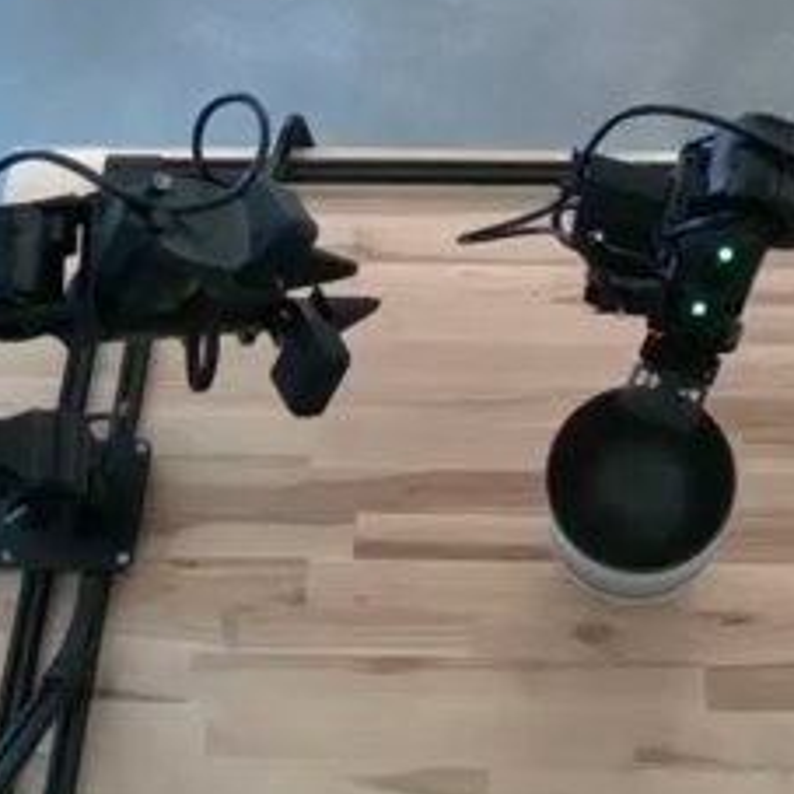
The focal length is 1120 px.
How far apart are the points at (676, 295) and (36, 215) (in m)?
0.411
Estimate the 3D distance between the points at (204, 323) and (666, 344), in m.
0.321
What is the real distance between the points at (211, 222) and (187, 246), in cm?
2.5
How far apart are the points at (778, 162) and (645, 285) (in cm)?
15.8
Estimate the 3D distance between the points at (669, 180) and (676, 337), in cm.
13.1
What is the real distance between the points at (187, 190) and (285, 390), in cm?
15.6
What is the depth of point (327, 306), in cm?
75.3
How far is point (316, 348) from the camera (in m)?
0.718
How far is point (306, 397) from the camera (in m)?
0.730
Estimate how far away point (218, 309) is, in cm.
72.2
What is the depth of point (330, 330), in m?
0.731
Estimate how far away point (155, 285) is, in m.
0.648
